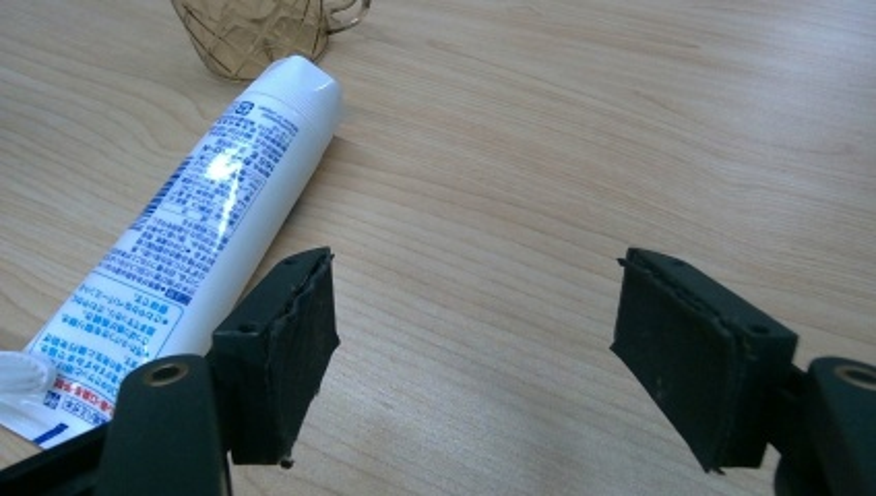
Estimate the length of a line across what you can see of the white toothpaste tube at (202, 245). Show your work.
True size: about 15.3 cm
Endpoints: (37, 442), (338, 85)
Size in pixels = sqrt((338 - 37)^2 + (442 - 85)^2) = 467 px
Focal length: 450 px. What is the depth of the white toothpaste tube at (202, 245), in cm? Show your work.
Depth = focal length * true size / size in pixels = 450 * 15.3 / 467 = 14.7 cm
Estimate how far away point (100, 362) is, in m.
0.134
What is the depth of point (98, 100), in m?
0.231
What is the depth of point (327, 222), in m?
0.182
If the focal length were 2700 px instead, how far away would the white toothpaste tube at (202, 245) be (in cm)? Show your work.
Depth = focal length * true size / size in pixels = 2700 * 15.3 / 467 = 88.5 cm
